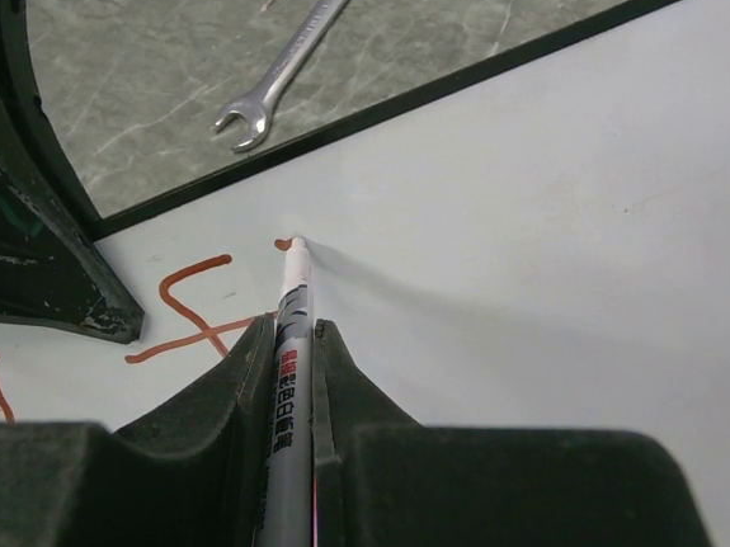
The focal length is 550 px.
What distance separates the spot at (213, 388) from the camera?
0.094 m

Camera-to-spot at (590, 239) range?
0.196 m

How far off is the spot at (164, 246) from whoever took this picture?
0.180 m

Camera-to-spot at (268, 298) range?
0.193 m

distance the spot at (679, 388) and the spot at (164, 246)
0.208 m

